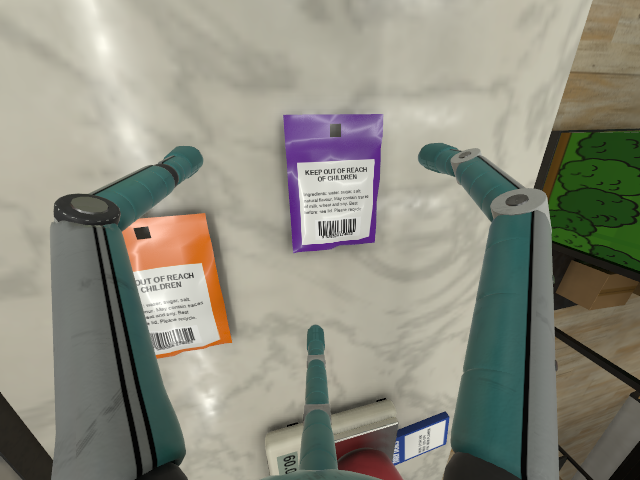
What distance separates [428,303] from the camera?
382 mm

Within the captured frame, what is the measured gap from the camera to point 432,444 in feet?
1.744

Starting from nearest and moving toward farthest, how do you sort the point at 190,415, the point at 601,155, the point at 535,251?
1. the point at 535,251
2. the point at 190,415
3. the point at 601,155

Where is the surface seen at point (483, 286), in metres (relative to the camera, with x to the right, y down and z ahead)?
(0.042, 0.012, 0.063)

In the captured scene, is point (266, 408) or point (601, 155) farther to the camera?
point (601, 155)

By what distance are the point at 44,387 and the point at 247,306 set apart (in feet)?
0.785

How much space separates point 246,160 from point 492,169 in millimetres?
208

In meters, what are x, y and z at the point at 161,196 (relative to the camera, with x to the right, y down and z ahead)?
(-0.067, -0.018, 0.105)

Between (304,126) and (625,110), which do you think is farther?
(625,110)

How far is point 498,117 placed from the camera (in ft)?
0.959

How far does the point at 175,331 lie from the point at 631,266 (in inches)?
74.33

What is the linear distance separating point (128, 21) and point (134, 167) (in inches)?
4.25

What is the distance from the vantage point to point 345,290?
333 mm

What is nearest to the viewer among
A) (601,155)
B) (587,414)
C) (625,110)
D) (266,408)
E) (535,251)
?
(535,251)

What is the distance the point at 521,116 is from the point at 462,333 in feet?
1.109

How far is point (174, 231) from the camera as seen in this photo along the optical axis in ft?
0.787

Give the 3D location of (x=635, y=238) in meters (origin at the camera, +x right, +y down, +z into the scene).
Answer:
(1.481, -0.007, 1.166)

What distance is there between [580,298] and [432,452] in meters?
1.783

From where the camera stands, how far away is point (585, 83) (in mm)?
1487

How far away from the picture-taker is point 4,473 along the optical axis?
130.8 centimetres

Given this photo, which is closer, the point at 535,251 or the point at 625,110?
the point at 535,251

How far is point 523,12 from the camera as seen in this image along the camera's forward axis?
0.254m

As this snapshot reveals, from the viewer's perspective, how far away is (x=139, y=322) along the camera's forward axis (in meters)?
0.056
